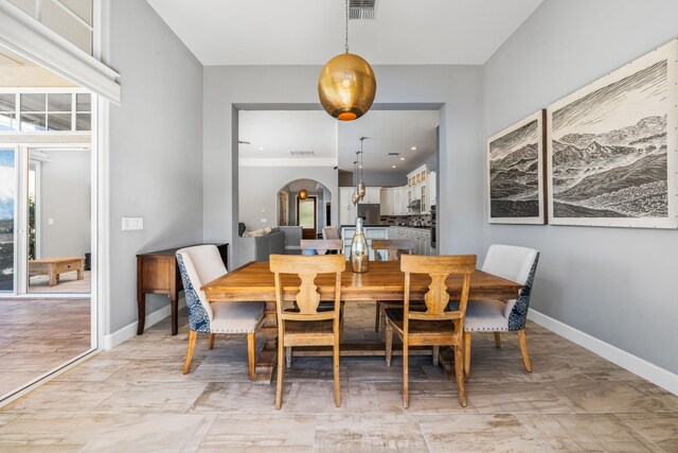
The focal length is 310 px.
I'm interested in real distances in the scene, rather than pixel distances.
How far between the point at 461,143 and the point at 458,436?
11.0 ft

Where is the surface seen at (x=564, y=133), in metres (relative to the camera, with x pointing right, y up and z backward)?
(1.87, 0.77, -2.58)

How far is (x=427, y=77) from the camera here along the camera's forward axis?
3949 mm

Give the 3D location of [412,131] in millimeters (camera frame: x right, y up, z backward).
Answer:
(1424, 1844, -5996)

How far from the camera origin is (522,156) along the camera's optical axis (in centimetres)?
309

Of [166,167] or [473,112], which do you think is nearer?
[166,167]

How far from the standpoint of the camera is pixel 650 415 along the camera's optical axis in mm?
1615

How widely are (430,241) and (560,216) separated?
326 cm

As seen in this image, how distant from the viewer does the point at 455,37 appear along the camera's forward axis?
11.1 feet

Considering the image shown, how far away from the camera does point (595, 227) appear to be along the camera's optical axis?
7.59ft

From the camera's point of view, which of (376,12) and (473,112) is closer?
(376,12)

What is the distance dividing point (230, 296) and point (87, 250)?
6241 mm

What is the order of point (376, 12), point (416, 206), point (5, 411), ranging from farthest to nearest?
point (416, 206) > point (376, 12) > point (5, 411)

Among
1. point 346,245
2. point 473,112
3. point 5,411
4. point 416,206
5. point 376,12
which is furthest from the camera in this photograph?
point 416,206

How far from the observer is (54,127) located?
3.61m

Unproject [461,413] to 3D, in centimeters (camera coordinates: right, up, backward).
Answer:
(65, -99, -165)

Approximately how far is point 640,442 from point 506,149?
2712 millimetres

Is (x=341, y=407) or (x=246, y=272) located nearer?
(x=341, y=407)

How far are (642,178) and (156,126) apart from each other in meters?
3.95

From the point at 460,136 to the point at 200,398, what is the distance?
384cm

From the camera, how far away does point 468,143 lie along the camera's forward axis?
3.94 m

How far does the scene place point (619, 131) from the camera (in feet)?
6.84

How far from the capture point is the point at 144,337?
8.89 feet
